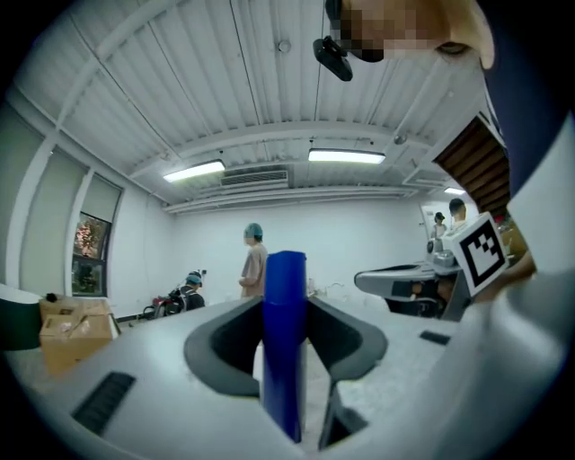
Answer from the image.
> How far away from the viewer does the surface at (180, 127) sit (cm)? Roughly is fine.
129cm
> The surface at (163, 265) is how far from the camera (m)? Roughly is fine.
2.53m
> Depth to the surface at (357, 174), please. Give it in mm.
2664mm
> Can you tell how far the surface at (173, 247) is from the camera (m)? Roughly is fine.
2.90m
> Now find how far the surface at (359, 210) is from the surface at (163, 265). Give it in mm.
4829mm
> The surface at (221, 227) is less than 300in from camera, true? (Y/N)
Y
